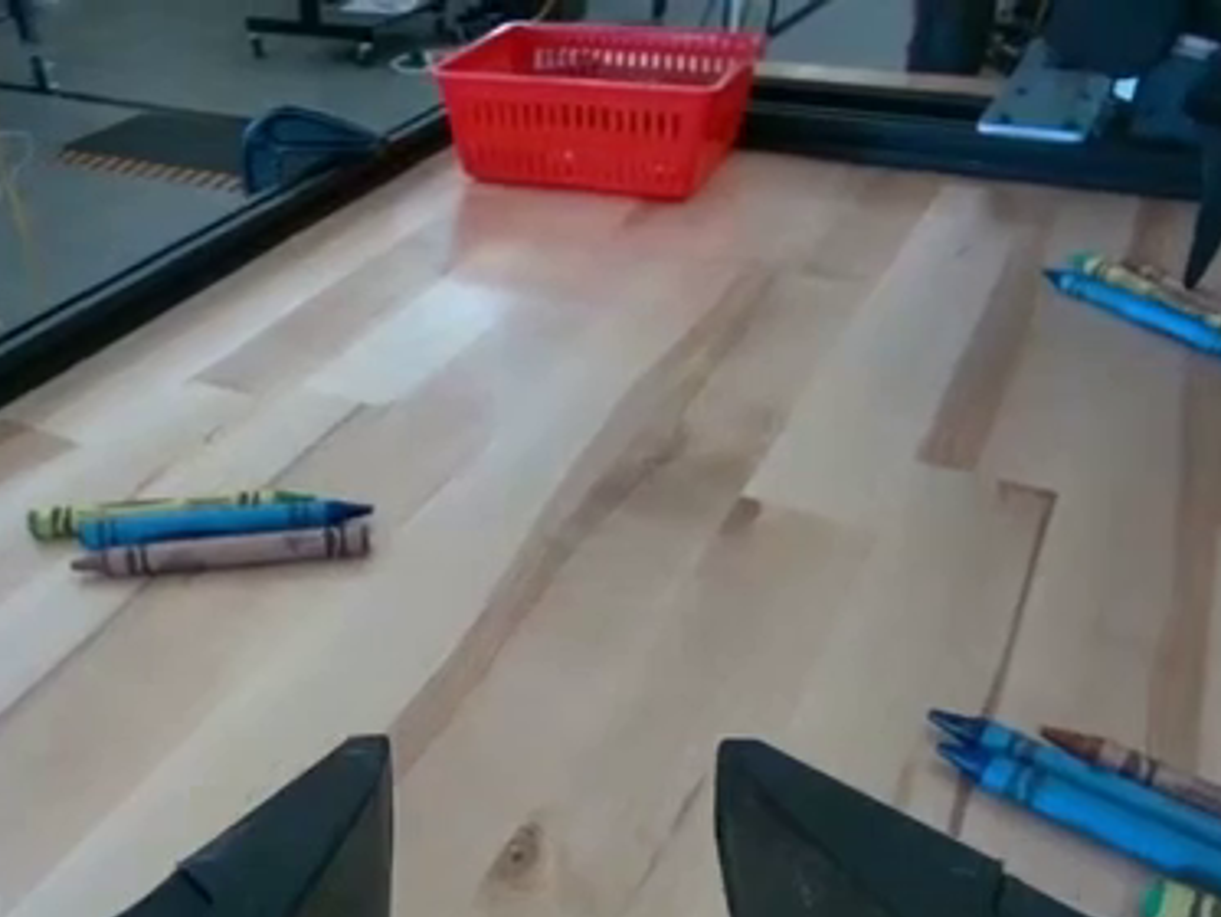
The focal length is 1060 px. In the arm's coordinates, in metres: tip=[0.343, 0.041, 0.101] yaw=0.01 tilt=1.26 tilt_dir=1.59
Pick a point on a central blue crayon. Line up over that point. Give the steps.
Central blue crayon: pixel (315, 512)
Spot straight below the gripper: below the image
Error right in the image ~ -0.058 m
Error up in the image ~ 0.206 m
Image right, in the arm's axes = (cos(yaw), sin(yaw)) = (cos(0.01), sin(0.01)) = (1.000, 0.010)
Image up, in the arm's axes = (-sin(yaw), cos(yaw)) = (-0.010, 1.000)
Move = error right * image right + error up * image up = -0.058 * (1.000, 0.010) + 0.206 * (-0.010, 1.000) = (-0.060, 0.205) m
New position = tip + move = (0.343, 0.041) + (-0.060, 0.205) = (0.283, 0.246) m
Distance to move = sqrt((-0.060)**2 + 0.205**2) = 0.214 m
Lined up to begin with (within 0.02 m)? 0.214 >= 0.02, so no
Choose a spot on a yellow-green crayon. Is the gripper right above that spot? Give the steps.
Yellow-green crayon: pixel (1183, 912)
Spot straight below the gripper: below the image
Error right in the image ~ 0.133 m
Error up in the image ~ 0.054 m
Image right, in the arm's axes = (cos(yaw), sin(yaw)) = (cos(0.01), sin(0.01)) = (1.000, 0.010)
Image up, in the arm's axes = (-sin(yaw), cos(yaw)) = (-0.010, 1.000)
Move = error right * image right + error up * image up = 0.133 * (1.000, 0.010) + 0.054 * (-0.010, 1.000) = (0.132, 0.055) m
New position = tip + move = (0.343, 0.041) + (0.132, 0.055) = (0.475, 0.096) m
Distance to move = sqrt(0.132**2 + 0.055**2) = 0.143 m
Lined up (within 0.02 m)? 0.143 >= 0.02, so no
